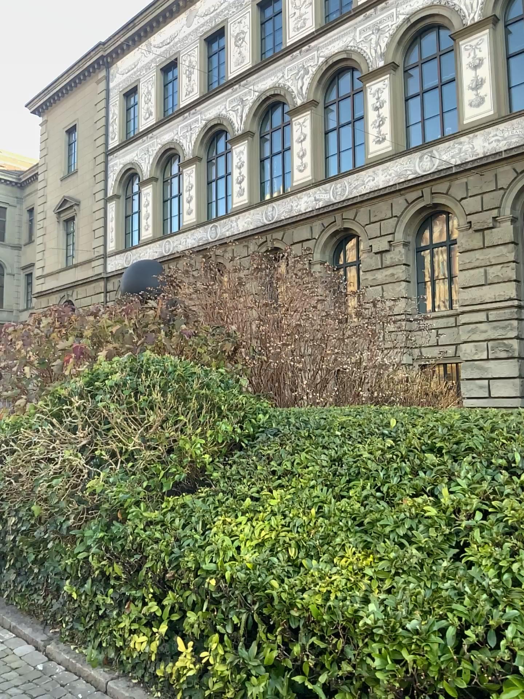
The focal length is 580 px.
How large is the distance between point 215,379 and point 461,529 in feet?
8.12

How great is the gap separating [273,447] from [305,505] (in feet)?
2.75

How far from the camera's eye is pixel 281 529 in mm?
3076

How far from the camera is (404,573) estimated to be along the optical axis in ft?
8.20

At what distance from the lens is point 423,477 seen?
9.99 feet

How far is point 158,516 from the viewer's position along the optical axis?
361 centimetres

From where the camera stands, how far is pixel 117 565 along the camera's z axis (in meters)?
3.60

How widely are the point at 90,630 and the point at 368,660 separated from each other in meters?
2.23

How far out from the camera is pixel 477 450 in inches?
123

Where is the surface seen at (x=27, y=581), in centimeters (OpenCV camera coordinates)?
(-175, 179, 434)

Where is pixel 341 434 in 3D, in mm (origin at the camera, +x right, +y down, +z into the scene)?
(543, 624, 3928)

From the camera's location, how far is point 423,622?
2.24 m

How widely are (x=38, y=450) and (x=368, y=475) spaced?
8.98 feet

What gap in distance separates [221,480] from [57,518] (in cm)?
131

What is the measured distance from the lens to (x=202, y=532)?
3334 mm

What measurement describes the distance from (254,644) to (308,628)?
36cm

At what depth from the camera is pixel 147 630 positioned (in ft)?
10.8

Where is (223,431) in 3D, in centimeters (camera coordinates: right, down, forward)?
(-27, 66, 425)
